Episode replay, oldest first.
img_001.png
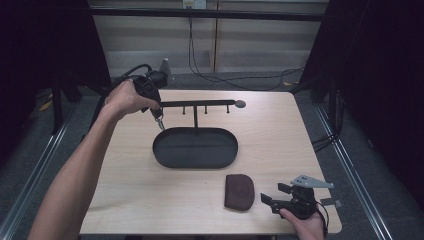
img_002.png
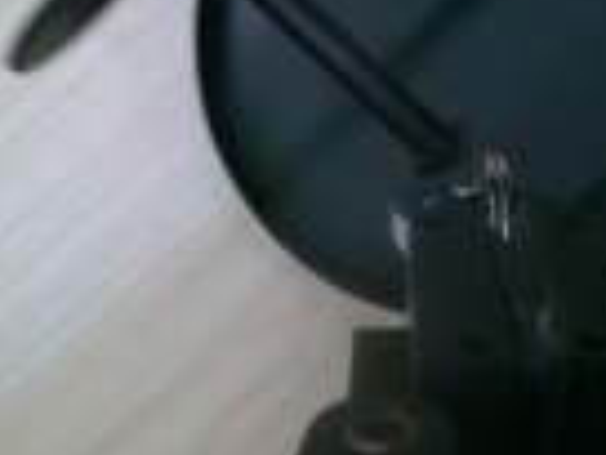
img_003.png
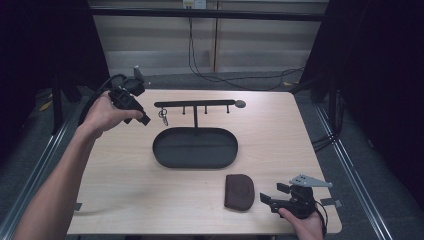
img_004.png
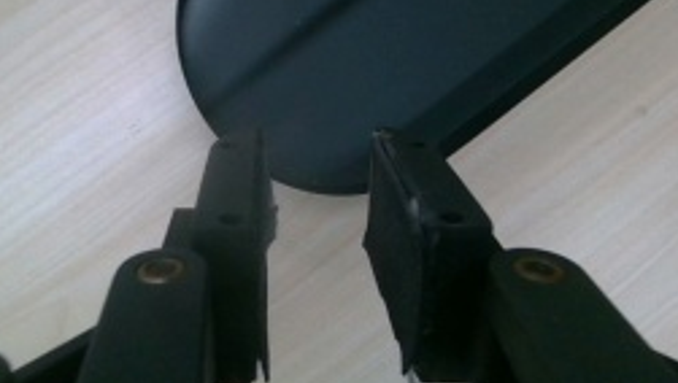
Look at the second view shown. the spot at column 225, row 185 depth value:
0.30 meters
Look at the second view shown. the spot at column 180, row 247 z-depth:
0.30 meters
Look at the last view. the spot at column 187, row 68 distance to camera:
0.27 meters
